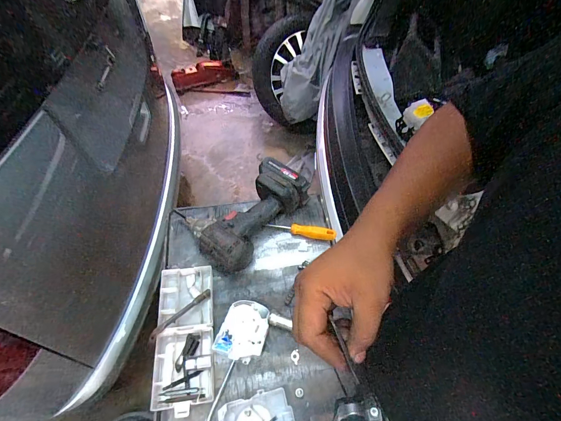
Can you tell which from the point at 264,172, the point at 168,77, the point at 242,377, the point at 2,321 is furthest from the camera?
the point at 168,77

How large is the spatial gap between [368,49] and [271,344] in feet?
4.566

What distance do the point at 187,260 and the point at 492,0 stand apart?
1.614 metres

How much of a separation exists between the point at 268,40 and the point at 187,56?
884mm

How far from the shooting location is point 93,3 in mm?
1010

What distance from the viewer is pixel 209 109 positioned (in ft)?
6.695

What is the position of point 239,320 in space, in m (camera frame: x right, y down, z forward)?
(-0.065, 0.176, 0.487)

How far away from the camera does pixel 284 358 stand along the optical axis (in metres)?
0.483

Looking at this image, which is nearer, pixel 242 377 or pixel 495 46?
pixel 242 377

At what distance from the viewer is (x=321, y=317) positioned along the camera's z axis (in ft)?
0.895

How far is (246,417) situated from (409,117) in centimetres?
91.7

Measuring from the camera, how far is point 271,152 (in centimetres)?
181.7

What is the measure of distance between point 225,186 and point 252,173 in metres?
0.172

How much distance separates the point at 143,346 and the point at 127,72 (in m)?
0.984

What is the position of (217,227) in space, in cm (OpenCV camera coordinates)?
(-11.0, 3.2, 55.8)

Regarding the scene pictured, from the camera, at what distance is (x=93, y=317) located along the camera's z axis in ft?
3.455

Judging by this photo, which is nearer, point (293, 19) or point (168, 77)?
point (293, 19)

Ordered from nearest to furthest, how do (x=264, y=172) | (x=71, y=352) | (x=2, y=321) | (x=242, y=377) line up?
(x=242, y=377) → (x=264, y=172) → (x=2, y=321) → (x=71, y=352)

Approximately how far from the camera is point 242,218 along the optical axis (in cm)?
58.2

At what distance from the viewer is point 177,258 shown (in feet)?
1.930

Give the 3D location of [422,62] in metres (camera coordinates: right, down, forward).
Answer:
(0.609, -0.627, 1.329)

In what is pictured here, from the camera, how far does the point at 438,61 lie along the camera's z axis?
1363 mm

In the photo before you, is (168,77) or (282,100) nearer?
(282,100)
